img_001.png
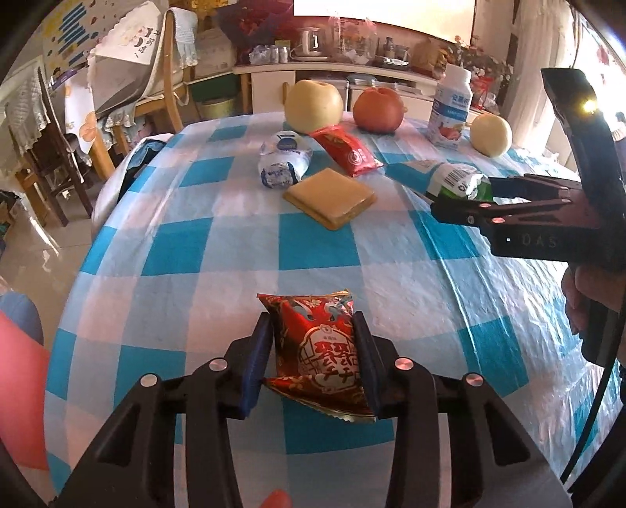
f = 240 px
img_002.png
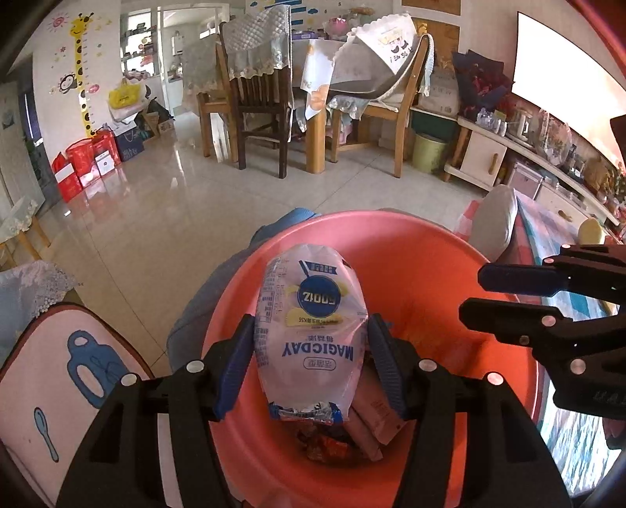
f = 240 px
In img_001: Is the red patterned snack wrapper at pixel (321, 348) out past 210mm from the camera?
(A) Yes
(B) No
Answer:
(B)
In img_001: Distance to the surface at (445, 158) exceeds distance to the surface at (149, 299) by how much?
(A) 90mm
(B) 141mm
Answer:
(B)
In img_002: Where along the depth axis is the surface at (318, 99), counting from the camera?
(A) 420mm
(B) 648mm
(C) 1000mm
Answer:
(C)
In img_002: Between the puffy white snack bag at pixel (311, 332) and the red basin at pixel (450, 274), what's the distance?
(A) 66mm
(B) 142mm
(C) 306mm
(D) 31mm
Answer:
(B)
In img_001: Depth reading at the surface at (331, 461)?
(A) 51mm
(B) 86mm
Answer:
(B)
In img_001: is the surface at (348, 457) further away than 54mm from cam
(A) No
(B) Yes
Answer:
(B)
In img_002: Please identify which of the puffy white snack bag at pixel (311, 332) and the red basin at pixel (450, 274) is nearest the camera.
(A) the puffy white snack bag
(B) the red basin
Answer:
(A)
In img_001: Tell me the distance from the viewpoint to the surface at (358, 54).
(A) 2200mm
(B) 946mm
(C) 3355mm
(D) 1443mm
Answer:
(B)
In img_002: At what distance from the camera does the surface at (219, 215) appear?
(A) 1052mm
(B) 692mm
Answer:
(A)
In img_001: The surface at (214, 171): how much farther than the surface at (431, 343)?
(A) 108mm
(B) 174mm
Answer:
(A)
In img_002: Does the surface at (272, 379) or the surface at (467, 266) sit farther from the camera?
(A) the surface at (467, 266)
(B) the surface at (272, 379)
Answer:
(A)
